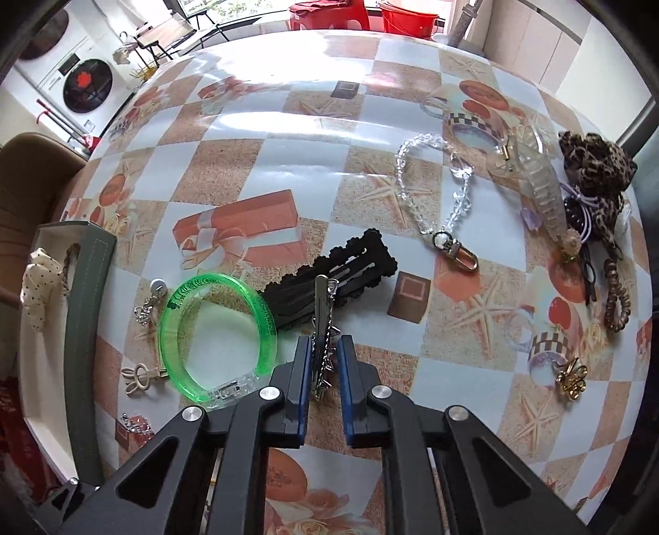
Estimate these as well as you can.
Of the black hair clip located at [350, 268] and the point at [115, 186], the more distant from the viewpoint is the point at [115, 186].
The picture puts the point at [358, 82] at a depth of 16.9 cm.
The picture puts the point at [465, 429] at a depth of 5.4 cm.
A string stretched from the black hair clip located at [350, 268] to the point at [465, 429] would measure 9.3 cm.
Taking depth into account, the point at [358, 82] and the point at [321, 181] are 11.5 cm apart.
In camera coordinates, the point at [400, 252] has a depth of 13.7 cm.
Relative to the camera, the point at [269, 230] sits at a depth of 15.0 cm.
